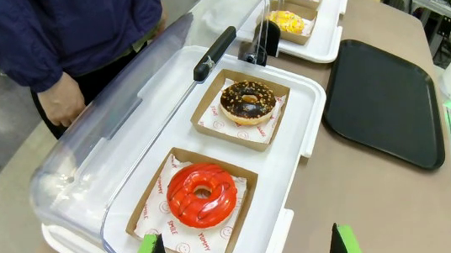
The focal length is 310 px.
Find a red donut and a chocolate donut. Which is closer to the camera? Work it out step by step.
Red donut: pixel (199, 212), depth ≈ 36.7 cm
Chocolate donut: pixel (247, 102), depth ≈ 50.4 cm
Depths: 36.7 < 50.4
Closer to the camera: red donut
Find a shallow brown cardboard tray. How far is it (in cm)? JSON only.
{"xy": [183, 155], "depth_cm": 43.2}
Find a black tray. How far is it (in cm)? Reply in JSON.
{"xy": [380, 106], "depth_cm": 56.4}
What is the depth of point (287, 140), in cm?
48.8
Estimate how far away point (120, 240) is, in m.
0.37
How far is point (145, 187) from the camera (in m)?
0.42
